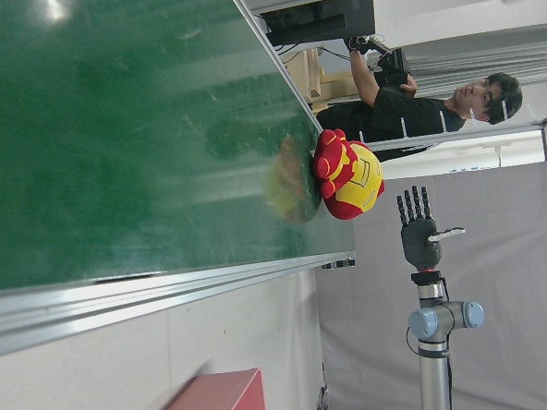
| the spot at [92, 175] camera depth | 18 centimeters. |
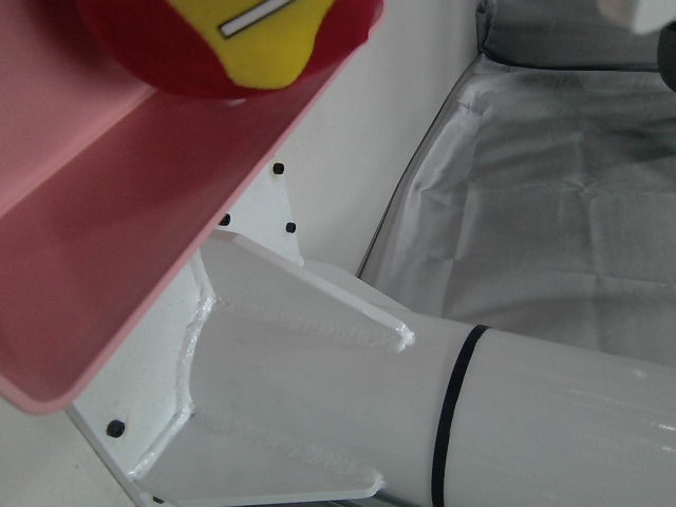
| the spot at [349, 94] camera depth | 55 centimeters. |
